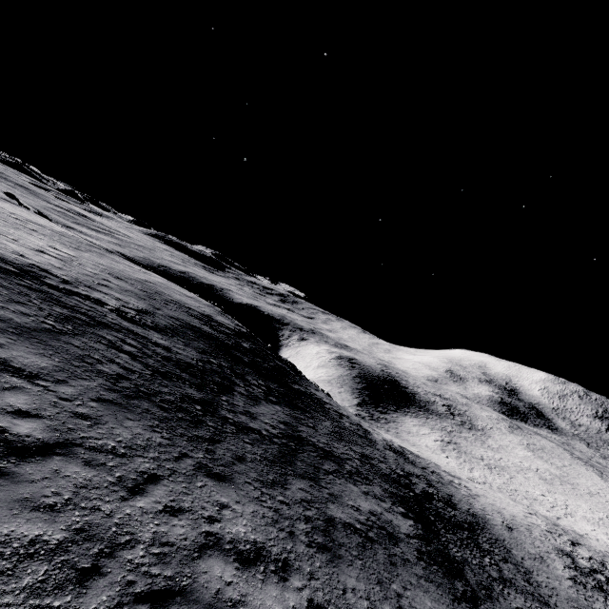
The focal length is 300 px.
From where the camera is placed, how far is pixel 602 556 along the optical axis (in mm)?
31484

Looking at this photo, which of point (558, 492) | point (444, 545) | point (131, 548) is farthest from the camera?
point (558, 492)

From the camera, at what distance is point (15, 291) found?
12438 mm

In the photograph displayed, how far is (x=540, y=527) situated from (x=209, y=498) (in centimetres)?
3837

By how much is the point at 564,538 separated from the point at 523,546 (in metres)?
12.7

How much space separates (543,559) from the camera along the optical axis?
2375 centimetres

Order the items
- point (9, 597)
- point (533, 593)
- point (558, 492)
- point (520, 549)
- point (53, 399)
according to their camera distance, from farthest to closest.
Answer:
point (558, 492) > point (520, 549) > point (533, 593) > point (53, 399) > point (9, 597)

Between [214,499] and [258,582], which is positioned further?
[214,499]

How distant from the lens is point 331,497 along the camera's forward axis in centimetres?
1333

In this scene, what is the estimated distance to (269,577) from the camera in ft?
24.1

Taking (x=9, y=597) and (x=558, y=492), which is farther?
(x=558, y=492)

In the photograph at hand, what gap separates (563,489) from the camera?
60062mm

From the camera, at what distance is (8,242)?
17.7 meters

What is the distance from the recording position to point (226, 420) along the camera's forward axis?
1352 centimetres

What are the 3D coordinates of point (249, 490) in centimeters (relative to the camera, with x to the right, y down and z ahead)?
(-180, 612, 1002)

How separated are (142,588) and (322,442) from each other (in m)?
14.5

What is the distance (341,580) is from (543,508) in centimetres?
5666

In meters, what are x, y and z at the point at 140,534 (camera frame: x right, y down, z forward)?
(-3.38, 4.73, 6.27)

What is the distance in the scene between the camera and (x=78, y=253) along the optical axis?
24.7m

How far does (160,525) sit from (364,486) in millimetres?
13304

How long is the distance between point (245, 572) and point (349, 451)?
48.6ft

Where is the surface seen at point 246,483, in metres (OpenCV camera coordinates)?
(-1.94, 6.03, 10.24)

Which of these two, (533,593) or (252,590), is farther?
(533,593)
